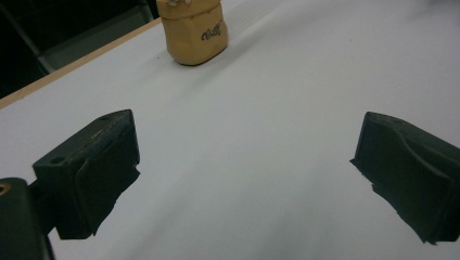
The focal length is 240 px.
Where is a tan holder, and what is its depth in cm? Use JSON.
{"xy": [193, 24], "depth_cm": 27.2}
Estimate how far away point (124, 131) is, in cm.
8.5
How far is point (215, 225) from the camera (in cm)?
14.8
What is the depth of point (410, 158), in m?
0.067
